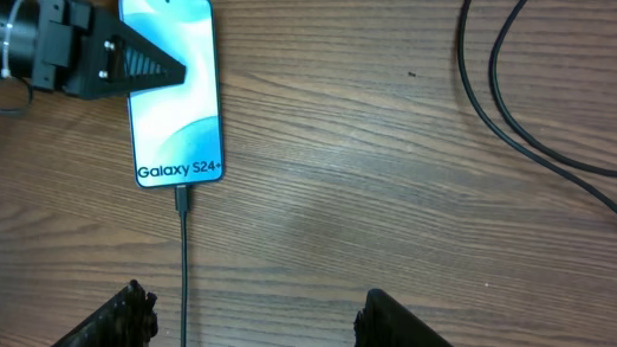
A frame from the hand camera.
measured fingertip distance to the phone located at (x=175, y=120): 251 mm
